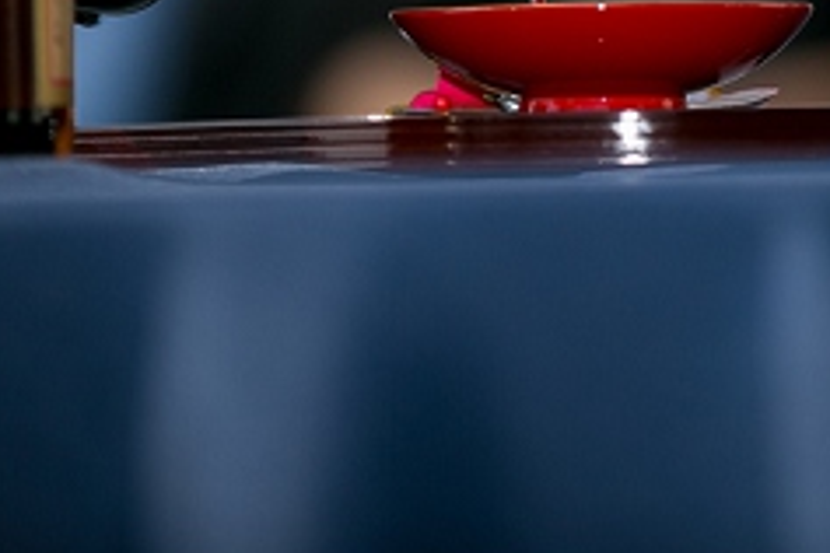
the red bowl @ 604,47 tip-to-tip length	4 inches
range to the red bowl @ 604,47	36 inches
